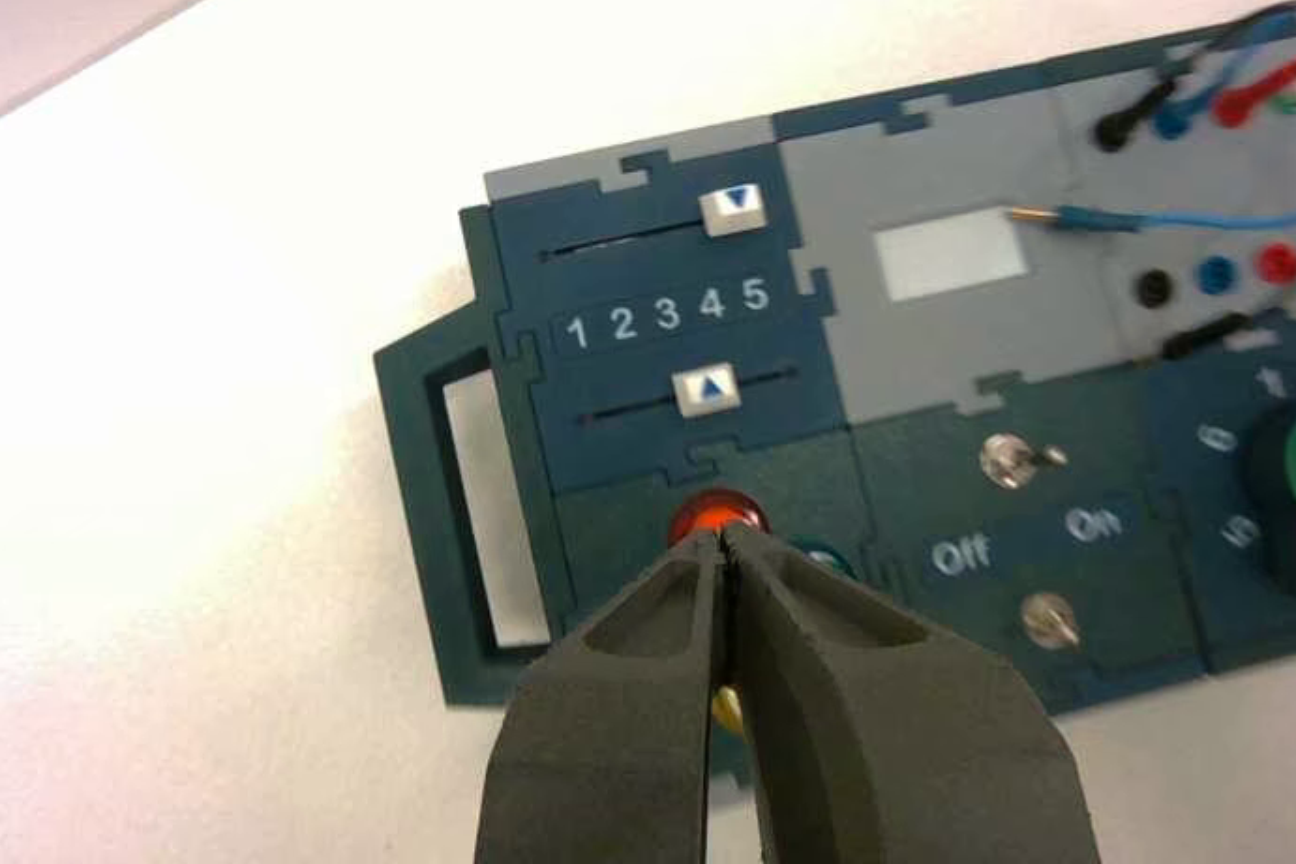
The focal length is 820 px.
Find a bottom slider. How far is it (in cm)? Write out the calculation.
Pixel: (706, 388)
Endpoints: (675, 397), (735, 384)
Apparent size = sqrt((735 - 675)^2 + (397 - 384)^2) = 61 px
Real size: about 2.0 cm
Depth = focal length * real size / apparent size = 820 * 2.0 / 61 = 26.9 cm
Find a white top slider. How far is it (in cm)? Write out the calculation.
Pixel: (736, 208)
Endpoints: (703, 217), (763, 204)
Apparent size = sqrt((763 - 703)^2 + (217 - 204)^2) = 61 px
Real size: about 1.9 cm
Depth = focal length * real size / apparent size = 820 * 1.9 / 61 = 25.5 cm
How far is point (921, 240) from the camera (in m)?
0.274
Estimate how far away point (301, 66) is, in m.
0.358
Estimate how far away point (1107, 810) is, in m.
0.348
